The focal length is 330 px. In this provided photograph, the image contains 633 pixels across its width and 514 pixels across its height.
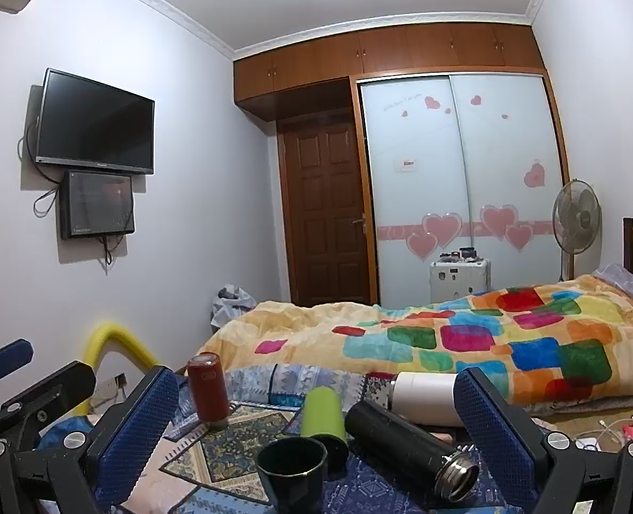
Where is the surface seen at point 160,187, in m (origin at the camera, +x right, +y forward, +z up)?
(-0.893, 1.718, 0.409)

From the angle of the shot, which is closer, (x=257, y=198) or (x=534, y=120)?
(x=534, y=120)

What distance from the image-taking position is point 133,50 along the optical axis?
4.660 ft

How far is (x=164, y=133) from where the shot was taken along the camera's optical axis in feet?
5.734

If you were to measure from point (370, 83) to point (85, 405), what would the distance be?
269.5 centimetres

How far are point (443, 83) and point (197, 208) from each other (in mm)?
1972

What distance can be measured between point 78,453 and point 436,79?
2.625 meters

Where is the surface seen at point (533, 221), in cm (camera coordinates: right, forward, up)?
(152.1, 194.8, 27.3)

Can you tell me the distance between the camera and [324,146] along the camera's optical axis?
3002mm

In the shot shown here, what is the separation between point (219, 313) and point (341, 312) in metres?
1.046

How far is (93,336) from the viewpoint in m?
1.195

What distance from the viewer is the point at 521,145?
1.926 meters

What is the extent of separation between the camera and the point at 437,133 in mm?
2131

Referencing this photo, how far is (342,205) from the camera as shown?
299.0 centimetres

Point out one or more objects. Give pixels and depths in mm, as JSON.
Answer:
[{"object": "fan", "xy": [577, 220], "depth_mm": 1416}, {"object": "lime green bottle", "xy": [323, 419], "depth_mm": 404}, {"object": "red bottle", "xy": [210, 395], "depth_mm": 486}, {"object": "white flask", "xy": [423, 390], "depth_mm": 439}, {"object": "wardrobe", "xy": [457, 177], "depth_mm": 2117}, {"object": "black flask", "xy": [412, 446], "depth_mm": 323}]

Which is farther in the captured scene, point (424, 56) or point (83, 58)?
point (424, 56)

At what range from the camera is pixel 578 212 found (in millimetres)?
1412

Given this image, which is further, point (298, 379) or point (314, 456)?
point (298, 379)
